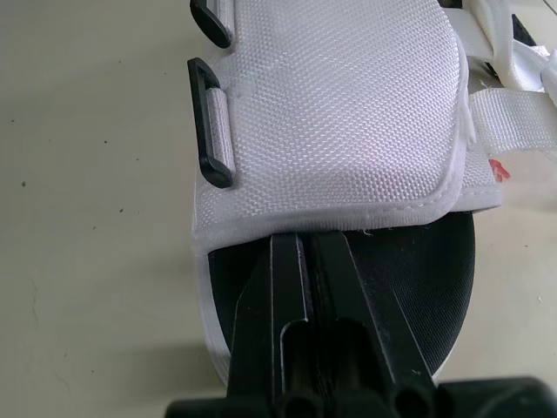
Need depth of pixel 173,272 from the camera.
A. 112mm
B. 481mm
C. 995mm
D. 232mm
A

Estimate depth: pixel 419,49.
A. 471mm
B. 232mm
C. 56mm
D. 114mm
D

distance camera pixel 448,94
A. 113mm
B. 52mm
A

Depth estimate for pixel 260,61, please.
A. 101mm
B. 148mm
A

